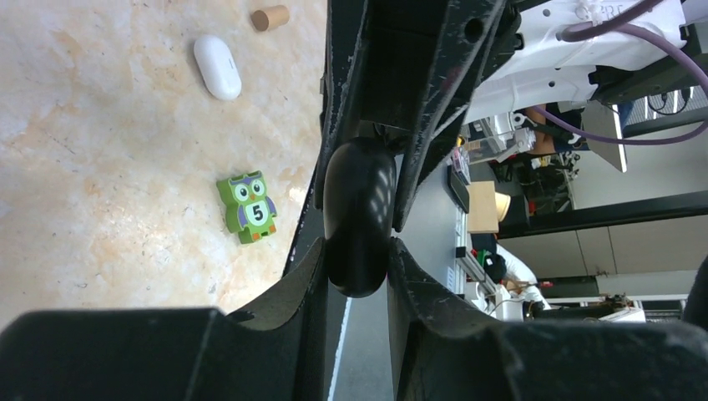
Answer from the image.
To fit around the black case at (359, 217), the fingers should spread 2.3 cm.
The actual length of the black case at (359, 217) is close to 5.6 cm.
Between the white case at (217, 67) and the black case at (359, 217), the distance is 32.1 cm.
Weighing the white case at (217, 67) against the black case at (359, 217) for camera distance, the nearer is the black case.
